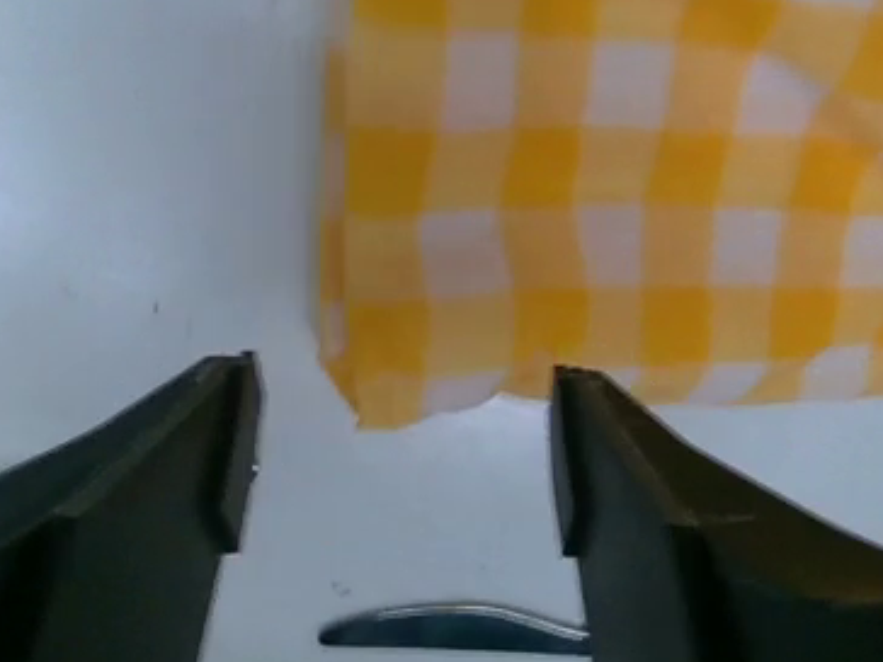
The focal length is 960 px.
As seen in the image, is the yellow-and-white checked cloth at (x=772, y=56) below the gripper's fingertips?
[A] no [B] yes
A
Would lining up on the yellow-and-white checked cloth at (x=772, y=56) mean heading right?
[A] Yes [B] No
A
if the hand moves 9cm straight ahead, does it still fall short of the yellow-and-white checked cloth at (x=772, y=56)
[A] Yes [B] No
A
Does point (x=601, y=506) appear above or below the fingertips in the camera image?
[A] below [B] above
A
